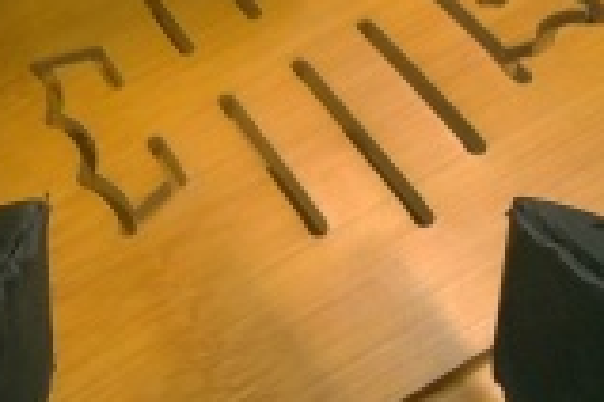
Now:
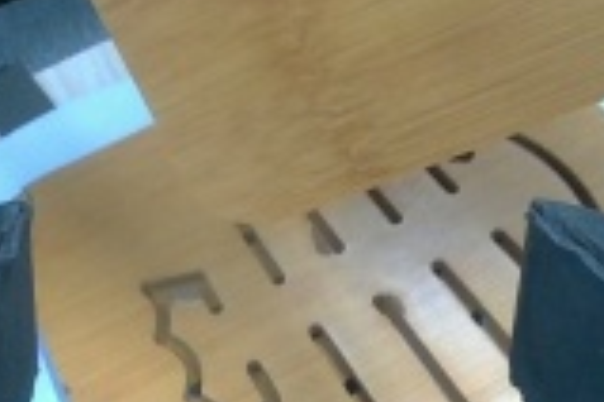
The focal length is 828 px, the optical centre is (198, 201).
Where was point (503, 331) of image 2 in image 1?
[436, 87]
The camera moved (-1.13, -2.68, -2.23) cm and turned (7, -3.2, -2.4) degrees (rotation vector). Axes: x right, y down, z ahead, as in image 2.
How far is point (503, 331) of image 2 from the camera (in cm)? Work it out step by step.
Match in image 1: (436, 87)
Lens distortion: small
With the camera's turn undone = (436, 87) rotated by (-7, 3.2, 2.4) degrees = (487, 199)
Shift in y = 199 - 331 = -132 px
Pixels from centre = 199 - 201 = -2 px
Depth = (focal length * move down - pixels from centre * move ahead) / shift = (828 * (-2.68) - (-2) * (-2.23)) / (-132) = (-2219.04 - 4.46) / (-132) = -2223.5 / (-132) = 16.8 cm
